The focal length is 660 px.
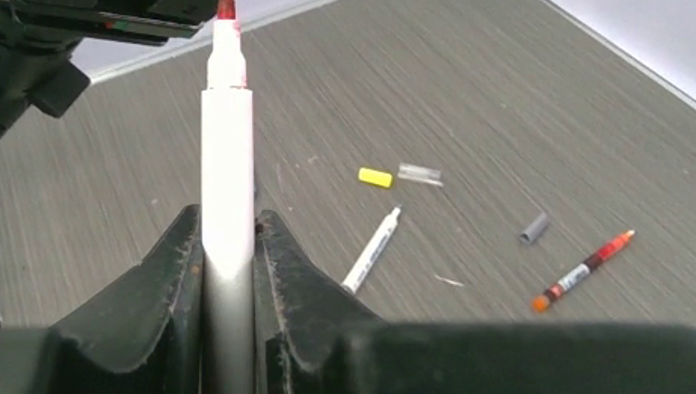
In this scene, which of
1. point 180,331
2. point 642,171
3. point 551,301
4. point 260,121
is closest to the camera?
point 180,331

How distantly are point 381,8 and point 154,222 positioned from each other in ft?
1.37

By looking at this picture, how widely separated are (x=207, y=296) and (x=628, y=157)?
0.63m

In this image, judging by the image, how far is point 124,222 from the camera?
626 mm

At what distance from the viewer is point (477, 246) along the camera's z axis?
60.8 cm

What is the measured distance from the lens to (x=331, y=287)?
9.8 centimetres

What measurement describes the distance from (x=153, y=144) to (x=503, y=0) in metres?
0.47

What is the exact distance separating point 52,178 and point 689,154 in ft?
2.09

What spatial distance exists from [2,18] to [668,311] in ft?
1.75

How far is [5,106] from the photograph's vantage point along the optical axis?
28.3 centimetres

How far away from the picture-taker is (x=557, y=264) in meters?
0.60

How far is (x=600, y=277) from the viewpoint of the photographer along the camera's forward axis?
58.7 centimetres

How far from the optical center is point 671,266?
0.59 m

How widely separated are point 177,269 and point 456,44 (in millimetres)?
730

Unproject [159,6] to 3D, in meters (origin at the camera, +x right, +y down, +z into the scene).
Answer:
(-0.054, -0.054, 0.178)

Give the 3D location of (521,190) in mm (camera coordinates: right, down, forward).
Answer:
(159, -7, 648)

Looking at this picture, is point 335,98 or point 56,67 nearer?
point 56,67

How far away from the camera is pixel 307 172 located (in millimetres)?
664

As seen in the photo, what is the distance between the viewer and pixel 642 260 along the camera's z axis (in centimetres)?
59.9

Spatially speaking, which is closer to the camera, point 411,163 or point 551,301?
point 551,301

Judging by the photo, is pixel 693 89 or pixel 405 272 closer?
pixel 405 272

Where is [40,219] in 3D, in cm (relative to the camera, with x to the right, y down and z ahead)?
(-31.3, 2.5, 62.8)

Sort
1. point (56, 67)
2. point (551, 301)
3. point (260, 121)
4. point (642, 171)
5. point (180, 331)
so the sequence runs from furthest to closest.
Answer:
point (260, 121), point (642, 171), point (551, 301), point (56, 67), point (180, 331)
